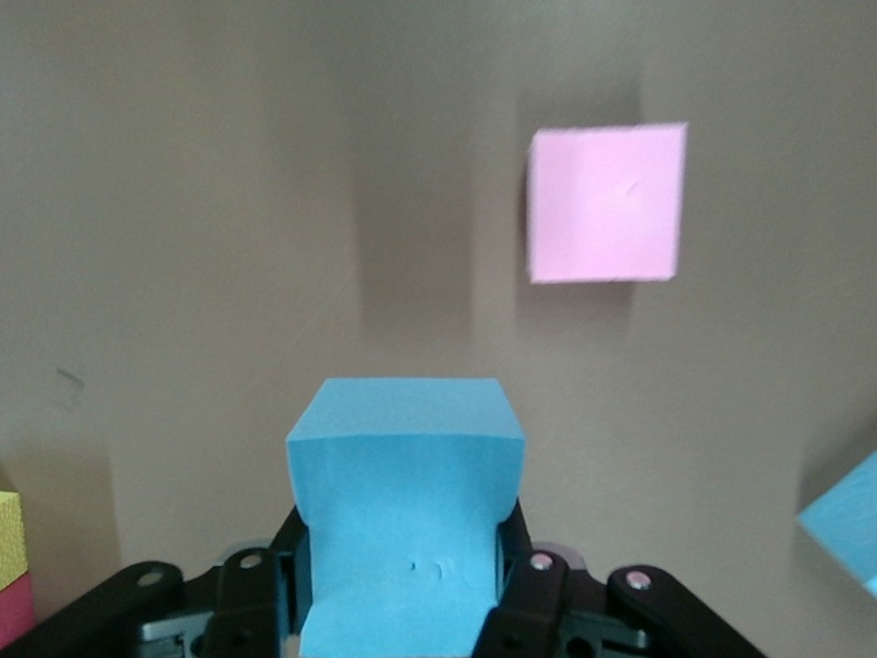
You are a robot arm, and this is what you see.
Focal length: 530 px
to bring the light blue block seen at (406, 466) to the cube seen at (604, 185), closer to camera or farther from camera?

Farther

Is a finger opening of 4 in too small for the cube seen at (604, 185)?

No

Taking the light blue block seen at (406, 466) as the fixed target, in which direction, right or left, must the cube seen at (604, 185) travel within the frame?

Left

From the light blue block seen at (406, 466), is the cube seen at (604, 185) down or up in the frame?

Up

